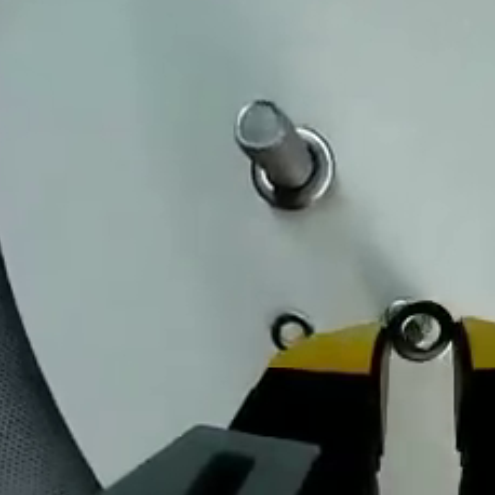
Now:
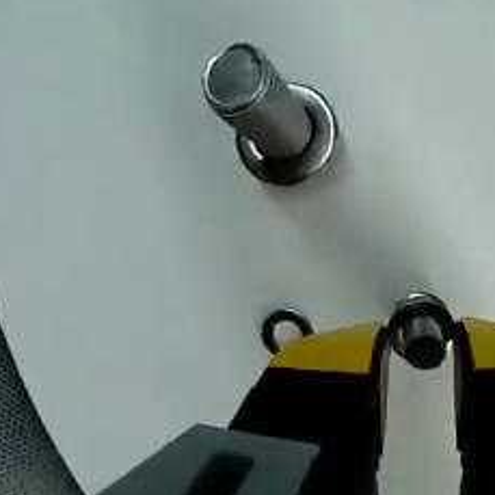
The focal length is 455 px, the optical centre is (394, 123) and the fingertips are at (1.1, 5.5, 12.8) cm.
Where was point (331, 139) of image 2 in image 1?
[330, 171]
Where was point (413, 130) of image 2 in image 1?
[402, 163]
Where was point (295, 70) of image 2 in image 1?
[297, 113]
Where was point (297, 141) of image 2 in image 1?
[301, 173]
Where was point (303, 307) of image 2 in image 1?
[307, 311]
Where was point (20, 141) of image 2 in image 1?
[38, 164]
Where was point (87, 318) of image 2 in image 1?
[106, 325]
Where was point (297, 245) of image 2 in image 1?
[300, 260]
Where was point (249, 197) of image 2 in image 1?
[257, 219]
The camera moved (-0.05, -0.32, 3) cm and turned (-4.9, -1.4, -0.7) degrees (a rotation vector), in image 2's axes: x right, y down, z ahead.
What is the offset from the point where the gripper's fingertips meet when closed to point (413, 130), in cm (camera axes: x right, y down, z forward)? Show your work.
Same point in image 1: (402, 163)
Lens distortion: small
Corrected for the turn = (402, 163) rotated by (4.9, 1.4, 0.7) degrees = (413, 124)
Parallax in y = 124 - 130 = -6 px, too small to triangulate
Depth by eye: about 18.4 cm
Right of the camera = (x - centre x) * depth / focal length = (413 - 394) * 18.4 / 455 = 0.8 cm
Down from the camera = (y - centre y) * depth / focal length = (130 - 123) * 18.4 / 455 = 0.3 cm
Offset = (right, down, depth) - fingertips = (0.8, 0.3, 18.4) - (1.1, 5.5, 12.8) = (-0.3, -5.2, 5.6) cm
Would closing now pinch that exact spot? no
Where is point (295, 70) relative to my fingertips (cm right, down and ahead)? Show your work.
Same point in image 1: (297, 113)
Lens distortion: small
Corrected for the turn = (297, 113) rotated by (4.9, 1.4, 0.7) degrees = (308, 73)
Parallax in x = 308 - 295 = 13 px
Pixels from centre = 308 - 394 = -86 px
Depth = (focal length * move right - pixels from centre * move ahead) / parallax = (455 * (-0.05) - (-86) * 3) / 13 = (-22.75 - (-258)) / 13 = 235.25 / 13 = 18.1 cm
Right of the camera: about -4.1 cm
Down from the camera: about -2.2 cm
Offset = (right, down, depth) - fingertips = (-4.1, -2.2, 18.1) - (1.1, 5.5, 12.8) = (-5.2, -7.7, 5.3) cm
Would closing now pinch that exact spot? no
